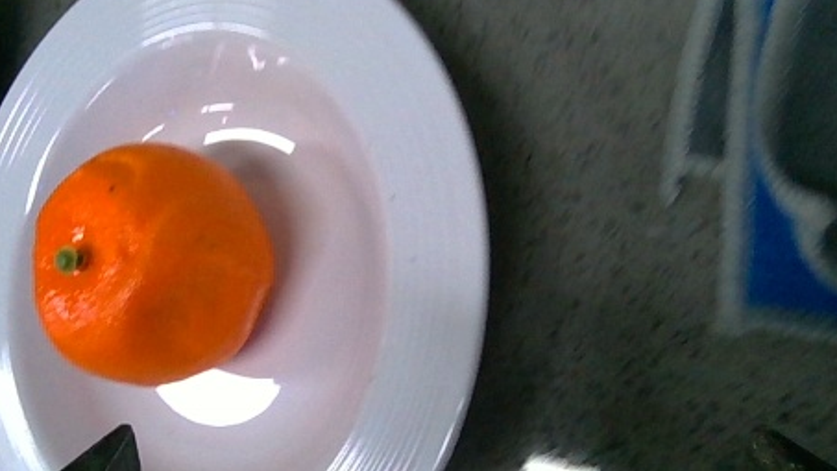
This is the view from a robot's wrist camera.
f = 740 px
### Turned upside down by a half turn, would the image show the plate @ [246, 48] in its left half?
No.

### To get closer to the orange @ [152, 257], which way should the gripper slide sideways in the camera's view, left or right?
Left.

